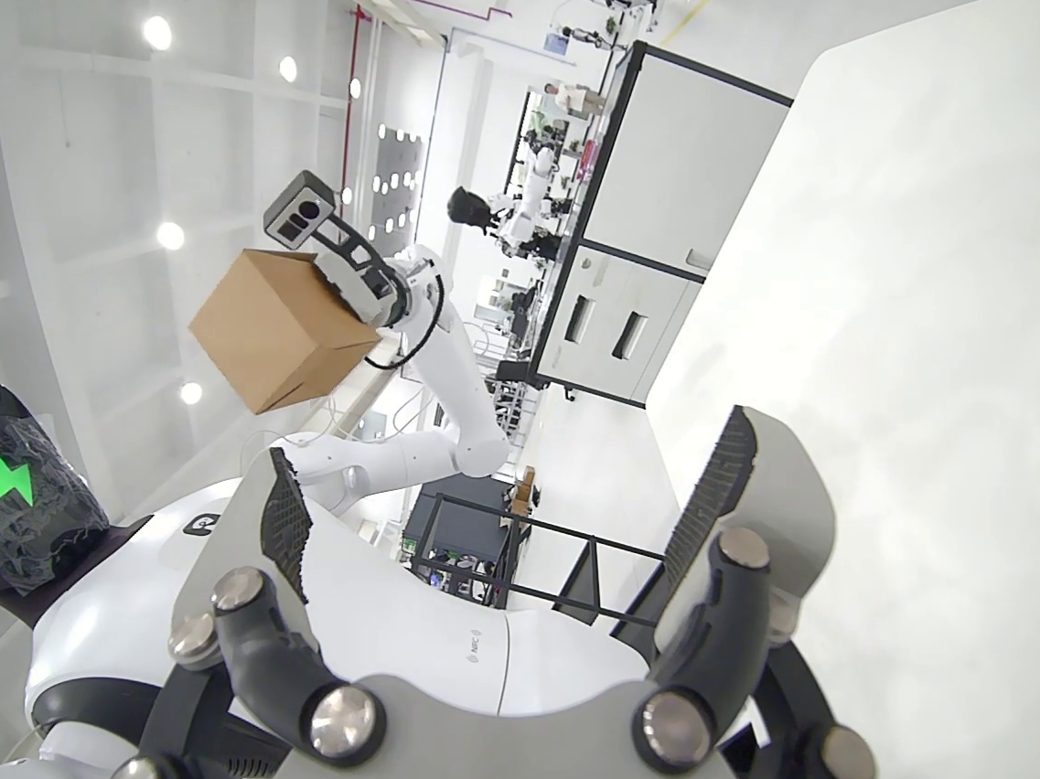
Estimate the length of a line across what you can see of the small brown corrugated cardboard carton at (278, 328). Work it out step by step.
Physical size ≈ 9.4 cm
Edges: (223, 374), (330, 285)
Size in pixels = √((330 - 223)² + (374 - 285)²) = 139 px
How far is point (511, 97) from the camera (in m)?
5.554
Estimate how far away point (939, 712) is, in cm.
23.0
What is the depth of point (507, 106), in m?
5.600
